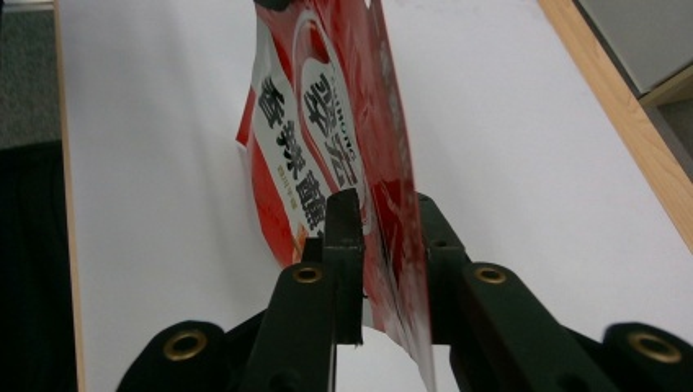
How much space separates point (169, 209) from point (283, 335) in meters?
0.233

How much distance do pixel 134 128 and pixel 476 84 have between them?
0.314 m

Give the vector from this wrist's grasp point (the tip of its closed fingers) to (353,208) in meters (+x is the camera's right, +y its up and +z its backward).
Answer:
(-0.007, 0.005, 0.015)

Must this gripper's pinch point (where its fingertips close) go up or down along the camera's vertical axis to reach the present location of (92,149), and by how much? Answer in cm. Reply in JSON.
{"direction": "up", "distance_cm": 4.4}

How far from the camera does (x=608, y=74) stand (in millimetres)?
429

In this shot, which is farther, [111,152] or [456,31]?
[456,31]

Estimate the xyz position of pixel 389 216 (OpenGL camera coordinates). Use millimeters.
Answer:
(11, -5, -87)

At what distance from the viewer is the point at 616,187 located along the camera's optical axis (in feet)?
1.119

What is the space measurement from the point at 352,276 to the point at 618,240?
0.346m

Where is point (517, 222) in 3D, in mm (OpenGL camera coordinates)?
(149, -23, -306)

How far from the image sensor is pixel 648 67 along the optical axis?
3.889 feet

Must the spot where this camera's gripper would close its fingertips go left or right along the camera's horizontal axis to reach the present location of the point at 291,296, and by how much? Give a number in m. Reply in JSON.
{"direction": "left", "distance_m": 0.019}

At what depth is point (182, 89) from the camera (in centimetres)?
29.4

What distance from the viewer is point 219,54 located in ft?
1.032

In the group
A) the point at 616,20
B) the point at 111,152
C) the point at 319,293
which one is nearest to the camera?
the point at 319,293

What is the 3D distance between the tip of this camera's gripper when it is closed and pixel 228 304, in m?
0.168

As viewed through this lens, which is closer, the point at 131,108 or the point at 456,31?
the point at 131,108

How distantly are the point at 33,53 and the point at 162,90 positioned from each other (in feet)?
3.297

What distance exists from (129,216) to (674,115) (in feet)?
5.759

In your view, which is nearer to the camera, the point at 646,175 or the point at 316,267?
the point at 316,267

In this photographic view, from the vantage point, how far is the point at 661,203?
0.368 meters

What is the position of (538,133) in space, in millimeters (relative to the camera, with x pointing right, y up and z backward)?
(192, 63, -349)

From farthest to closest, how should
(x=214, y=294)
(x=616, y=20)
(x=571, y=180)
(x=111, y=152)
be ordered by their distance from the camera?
(x=616, y=20)
(x=571, y=180)
(x=111, y=152)
(x=214, y=294)

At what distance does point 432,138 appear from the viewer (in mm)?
323

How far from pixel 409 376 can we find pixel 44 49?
48.85 inches

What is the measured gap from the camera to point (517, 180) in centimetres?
32.3

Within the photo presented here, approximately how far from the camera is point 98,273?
9.14 inches
